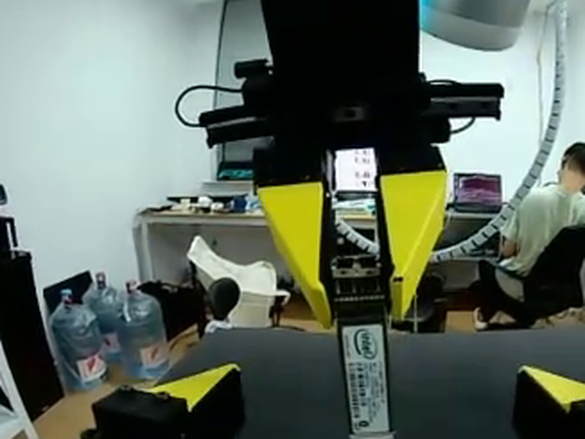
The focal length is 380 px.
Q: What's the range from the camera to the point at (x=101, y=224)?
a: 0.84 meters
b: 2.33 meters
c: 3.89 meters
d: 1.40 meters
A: b: 2.33 meters
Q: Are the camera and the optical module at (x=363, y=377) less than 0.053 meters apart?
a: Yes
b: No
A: b: No
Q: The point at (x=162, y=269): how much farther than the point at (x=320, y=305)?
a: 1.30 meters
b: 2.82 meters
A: b: 2.82 meters
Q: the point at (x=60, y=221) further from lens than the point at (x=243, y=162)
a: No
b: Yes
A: a: No
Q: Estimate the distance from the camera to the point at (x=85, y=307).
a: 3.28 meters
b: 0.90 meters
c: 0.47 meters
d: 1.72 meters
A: d: 1.72 meters
